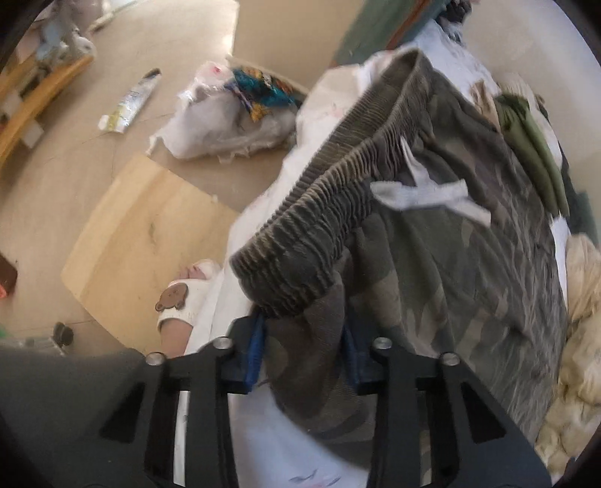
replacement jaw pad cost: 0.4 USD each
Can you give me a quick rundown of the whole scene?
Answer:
A dark two-jaw gripper is at a camouflage garment lying on a white surface with faint markings. More fabric is piled along the right side. On the left there's a tan floor with a plastic bag, a tube and a pale board, plus part of someone's foot in a light slipper or sock with a brown bear face.
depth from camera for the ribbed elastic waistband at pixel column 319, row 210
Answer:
I'd say 9.3 cm.
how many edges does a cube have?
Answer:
12
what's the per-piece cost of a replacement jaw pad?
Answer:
0.4 USD
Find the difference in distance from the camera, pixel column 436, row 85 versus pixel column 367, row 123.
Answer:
Around 3.7 cm, I think.
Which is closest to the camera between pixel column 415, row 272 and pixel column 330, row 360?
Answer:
Pixel column 330, row 360 is closer.
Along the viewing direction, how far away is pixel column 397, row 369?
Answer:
Around 5.9 cm.
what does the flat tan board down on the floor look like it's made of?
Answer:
Wood, by the look of it
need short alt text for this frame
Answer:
Gripper jaws at a camouflage garment on a white surface
